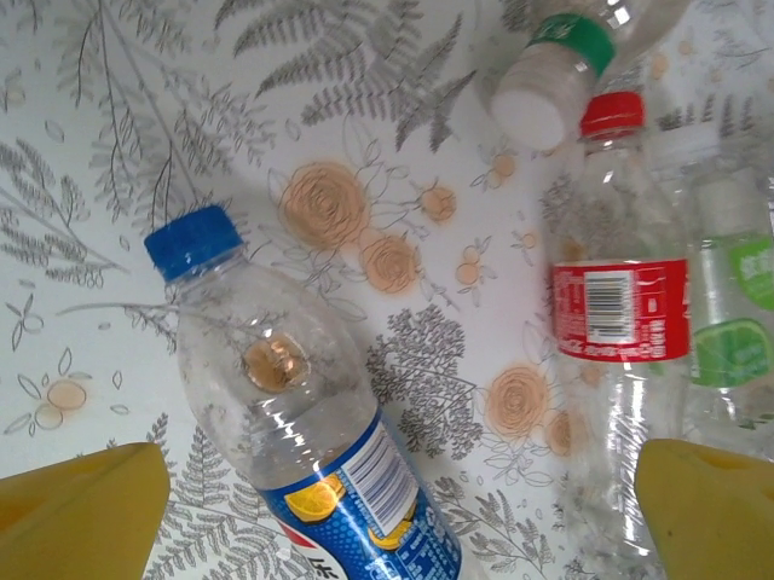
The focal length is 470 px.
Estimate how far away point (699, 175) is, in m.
0.245
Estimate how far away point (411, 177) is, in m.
0.230
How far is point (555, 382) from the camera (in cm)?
26.8
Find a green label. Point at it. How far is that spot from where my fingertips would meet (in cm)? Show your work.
Where the fingertips would meet: pixel (400, 463), depth ≈ 9.4 cm
Green label: pixel (573, 30), depth ≈ 20.5 cm
Ahead = object depth − fingertip depth = 20.5 − 9.4 = 11.1 cm
Right of the fingertips ≈ 7.9 cm
Down from the fingertips ≈ -14.9 cm
Straight-line distance = √(ahead² + right² + down²) = √(11.1² + 7.9² + (-14.9)²) = 20.2 cm
